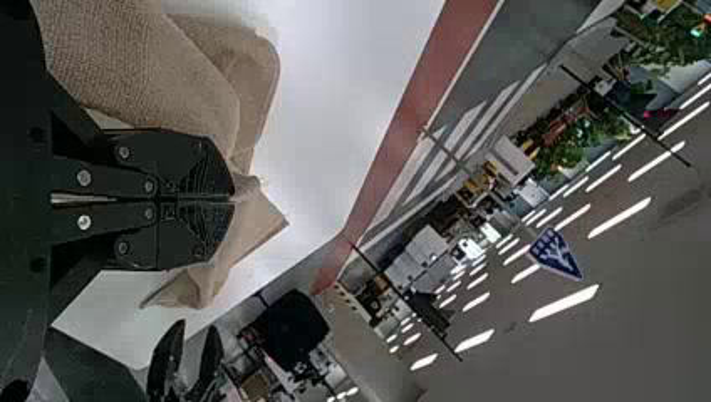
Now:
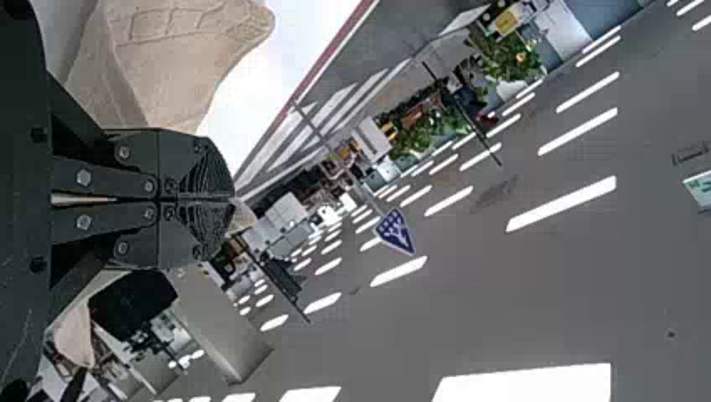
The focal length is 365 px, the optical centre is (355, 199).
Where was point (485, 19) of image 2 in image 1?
[635, 1]
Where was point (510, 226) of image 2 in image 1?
out of view
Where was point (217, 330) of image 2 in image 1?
[368, 366]
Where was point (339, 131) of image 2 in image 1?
[473, 156]
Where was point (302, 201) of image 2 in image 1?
[441, 234]
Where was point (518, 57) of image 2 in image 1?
[695, 32]
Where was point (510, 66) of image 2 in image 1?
[683, 45]
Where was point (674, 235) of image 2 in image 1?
out of view
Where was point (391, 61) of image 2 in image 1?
[522, 71]
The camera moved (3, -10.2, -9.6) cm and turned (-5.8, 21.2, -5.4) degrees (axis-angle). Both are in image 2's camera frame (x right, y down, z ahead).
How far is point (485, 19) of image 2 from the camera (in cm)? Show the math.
In image 1: (635, 1)
Lens distortion: small
Without the rotation = (635, 1) rotated by (5.8, -21.2, 5.4) degrees = (486, 12)
Disparity in y = 12 - 19 = -7 px, too small to triangulate
Depth ≈ 794.2 cm
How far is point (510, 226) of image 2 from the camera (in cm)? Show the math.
In image 1: out of view, so can't triangulate
Depth ≈ 447.4 cm
